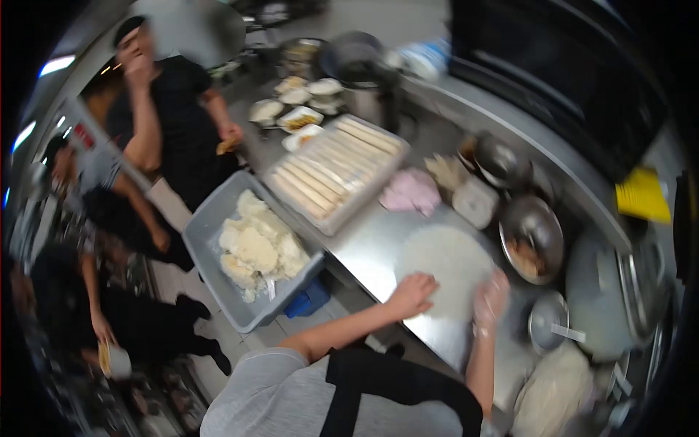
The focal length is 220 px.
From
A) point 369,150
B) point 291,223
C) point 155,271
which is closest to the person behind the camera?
point 369,150

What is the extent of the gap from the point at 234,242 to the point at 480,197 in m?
0.814

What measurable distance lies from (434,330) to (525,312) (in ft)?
0.856

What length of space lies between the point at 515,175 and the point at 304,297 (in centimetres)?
81.7

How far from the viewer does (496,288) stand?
0.393 metres

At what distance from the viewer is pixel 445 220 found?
0.583 metres

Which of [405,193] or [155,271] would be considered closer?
[405,193]

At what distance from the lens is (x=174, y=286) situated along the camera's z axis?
4.791ft

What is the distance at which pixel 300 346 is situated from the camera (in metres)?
0.342

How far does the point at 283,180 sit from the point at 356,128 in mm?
272

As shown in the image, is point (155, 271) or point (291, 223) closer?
point (291, 223)

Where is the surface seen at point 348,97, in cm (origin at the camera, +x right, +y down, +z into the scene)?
(-0.5, -44.9, 68.1)

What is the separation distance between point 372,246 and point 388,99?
1.611 ft

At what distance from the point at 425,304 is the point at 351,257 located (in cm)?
22.0

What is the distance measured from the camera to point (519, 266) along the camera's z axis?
0.423m

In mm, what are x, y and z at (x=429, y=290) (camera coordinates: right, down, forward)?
(183, 145, 476)

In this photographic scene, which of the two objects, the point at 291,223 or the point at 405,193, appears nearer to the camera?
the point at 405,193

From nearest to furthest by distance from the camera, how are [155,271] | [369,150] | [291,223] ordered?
[369,150] < [291,223] < [155,271]

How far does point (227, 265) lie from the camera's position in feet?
2.591

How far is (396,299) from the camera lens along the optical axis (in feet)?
1.532

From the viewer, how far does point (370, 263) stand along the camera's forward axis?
0.557 meters

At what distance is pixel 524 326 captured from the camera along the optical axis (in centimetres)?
40.0

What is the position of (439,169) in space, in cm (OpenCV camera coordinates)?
(27.5, -17.8, 63.3)
